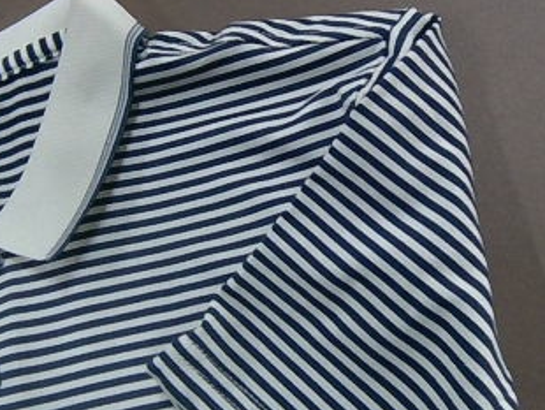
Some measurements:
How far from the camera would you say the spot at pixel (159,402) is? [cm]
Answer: 32.2 cm
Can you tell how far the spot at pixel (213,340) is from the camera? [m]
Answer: 0.308 m
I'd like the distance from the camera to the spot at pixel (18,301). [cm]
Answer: 35.0 cm
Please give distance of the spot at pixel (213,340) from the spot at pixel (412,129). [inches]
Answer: 4.3 in
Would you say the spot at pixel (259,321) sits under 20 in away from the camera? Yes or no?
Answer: Yes
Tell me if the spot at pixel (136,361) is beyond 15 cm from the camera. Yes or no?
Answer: Yes
